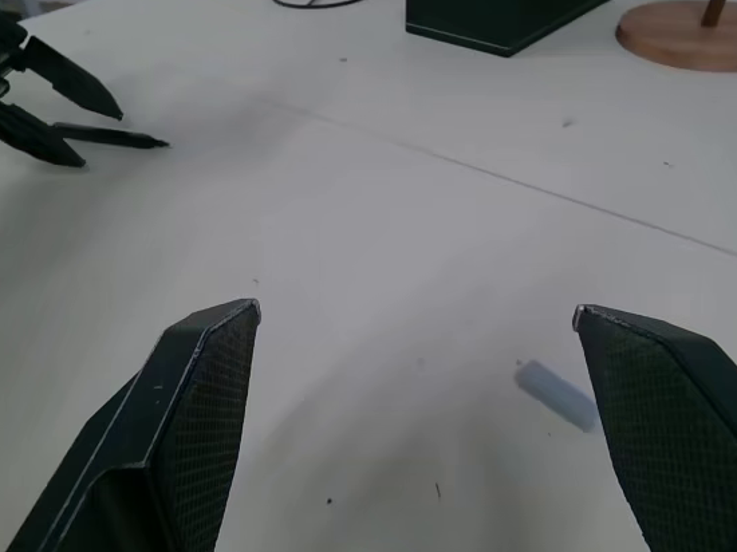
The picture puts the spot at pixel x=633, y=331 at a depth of 85 mm.
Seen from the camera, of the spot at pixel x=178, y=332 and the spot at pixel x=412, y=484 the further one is the spot at pixel x=412, y=484.
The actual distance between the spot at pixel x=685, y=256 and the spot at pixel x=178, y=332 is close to 250 mm.
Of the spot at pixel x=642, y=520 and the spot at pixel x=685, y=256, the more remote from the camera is the spot at pixel x=685, y=256.
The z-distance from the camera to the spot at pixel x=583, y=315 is 103 mm.
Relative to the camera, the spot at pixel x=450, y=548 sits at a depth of 156 mm.
